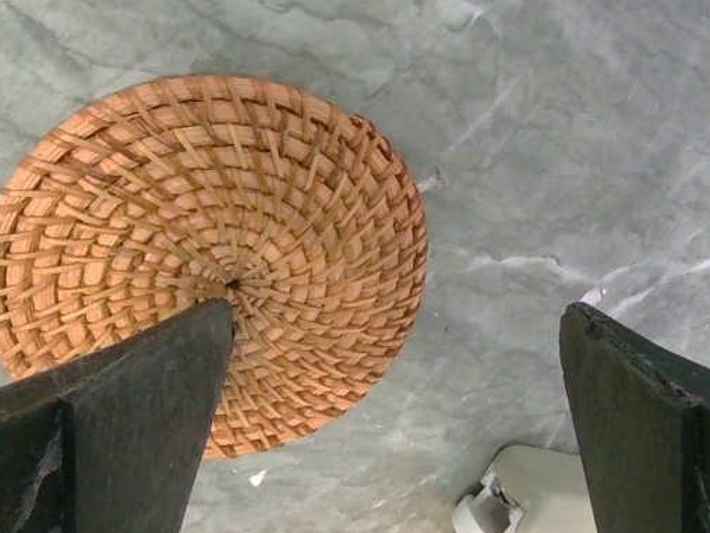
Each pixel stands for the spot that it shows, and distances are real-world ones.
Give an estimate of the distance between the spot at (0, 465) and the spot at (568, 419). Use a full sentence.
Measured point to point, the spot at (0, 465) and the spot at (568, 419) are 197 millimeters apart.
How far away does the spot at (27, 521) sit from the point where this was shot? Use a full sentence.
In this image, the depth of the spot at (27, 521) is roughly 81 millimeters.
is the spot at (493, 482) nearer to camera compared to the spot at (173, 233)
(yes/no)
no
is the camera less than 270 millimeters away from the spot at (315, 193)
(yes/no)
yes
